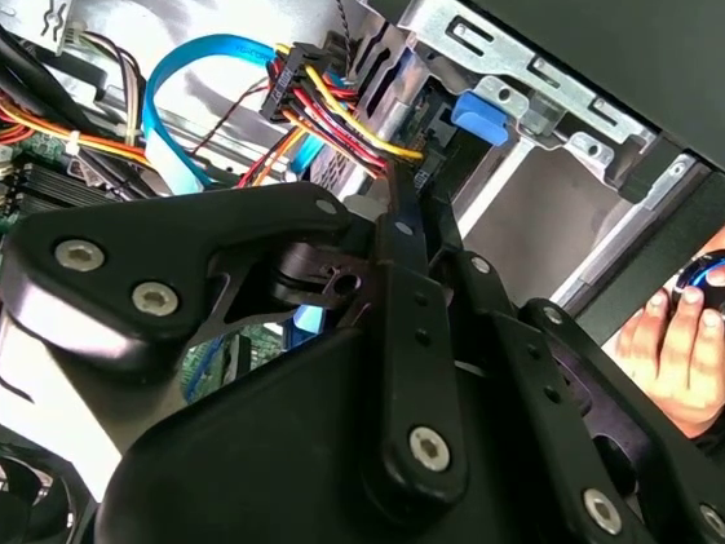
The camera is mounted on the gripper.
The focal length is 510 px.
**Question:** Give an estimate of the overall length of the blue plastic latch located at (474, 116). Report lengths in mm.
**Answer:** 17 millimeters.

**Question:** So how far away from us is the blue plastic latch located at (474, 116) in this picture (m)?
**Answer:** 0.147 meters.

